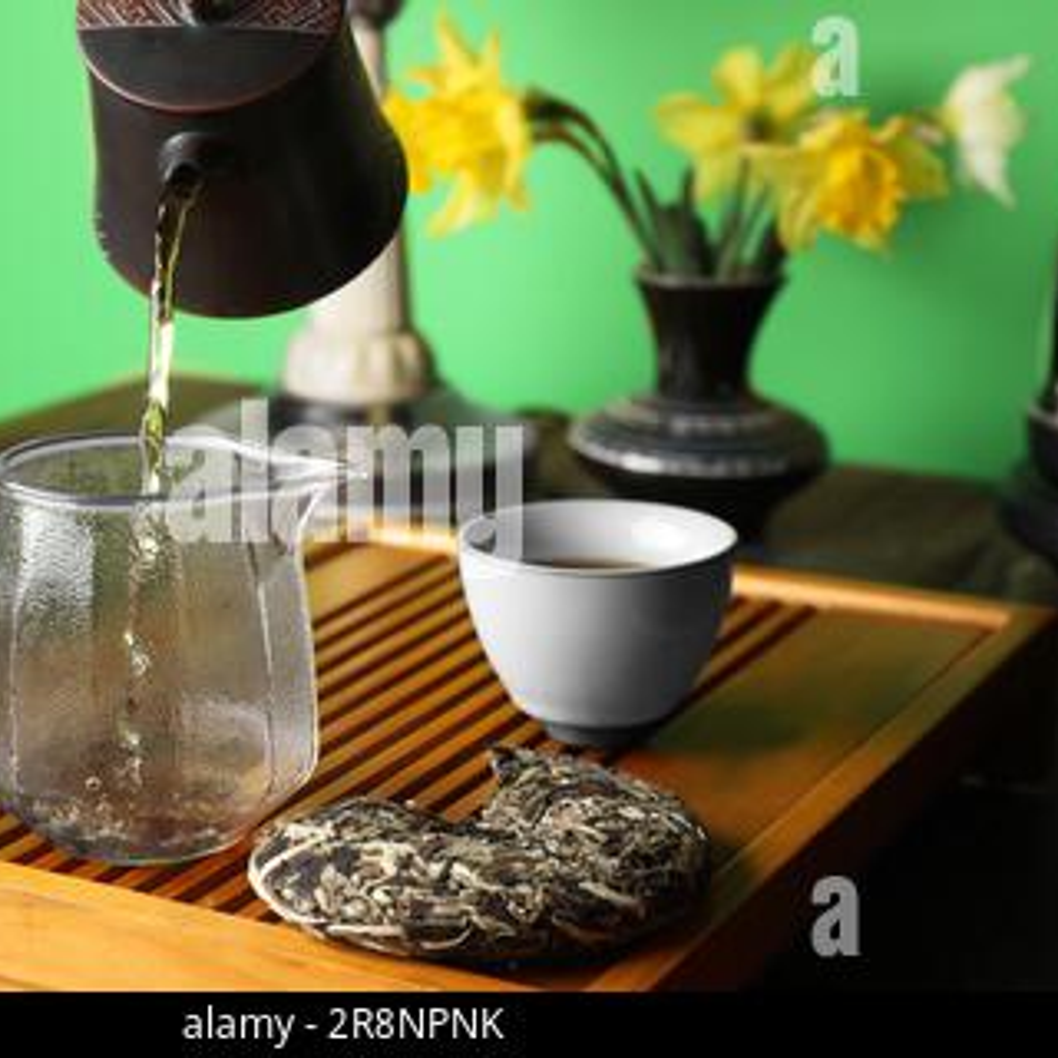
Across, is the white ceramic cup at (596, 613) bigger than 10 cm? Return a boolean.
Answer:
False
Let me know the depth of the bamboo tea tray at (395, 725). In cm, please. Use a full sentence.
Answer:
The z-distance from the camera to the bamboo tea tray at (395, 725) is 100.0 cm.
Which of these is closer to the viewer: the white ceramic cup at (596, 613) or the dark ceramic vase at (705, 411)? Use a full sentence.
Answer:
Of the dark ceramic vase at (705, 411) and the white ceramic cup at (596, 613), the one nearer the lens is the white ceramic cup.
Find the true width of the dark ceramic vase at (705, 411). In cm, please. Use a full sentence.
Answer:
The physical width of the dark ceramic vase at (705, 411) comes out to 8.4 cm.
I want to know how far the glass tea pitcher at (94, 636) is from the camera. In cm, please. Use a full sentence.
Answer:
From the viewpoint of this photo, the glass tea pitcher at (94, 636) is 88.5 cm away.
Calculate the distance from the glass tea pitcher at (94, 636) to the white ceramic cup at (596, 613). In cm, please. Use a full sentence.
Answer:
The actual distance between the glass tea pitcher at (94, 636) and the white ceramic cup at (596, 613) is close to 15.5 cm.
